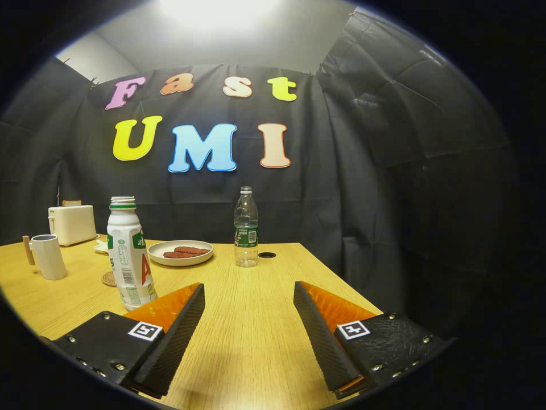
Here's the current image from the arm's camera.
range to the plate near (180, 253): 0.477 metres
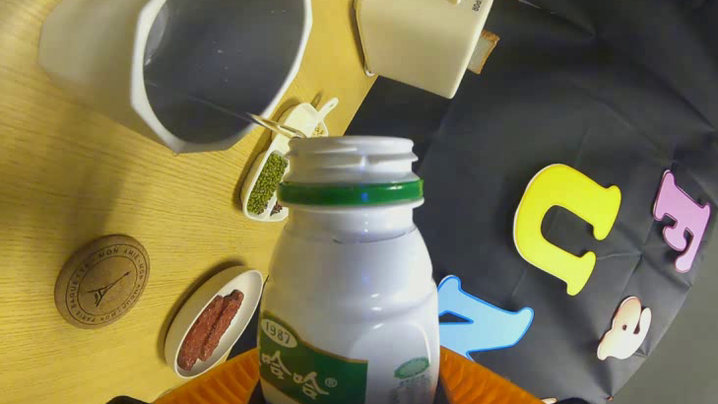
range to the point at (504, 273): 0.744 metres
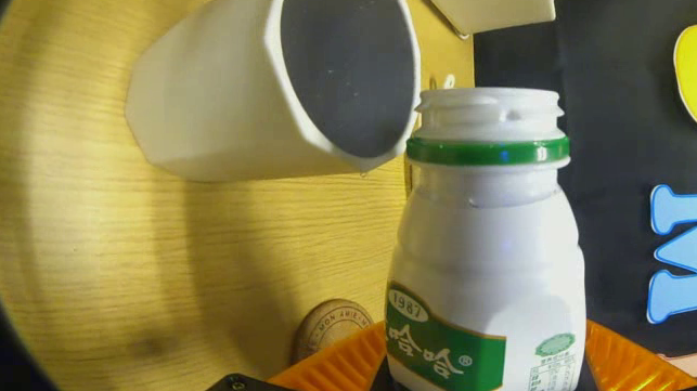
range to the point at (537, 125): 0.073 metres
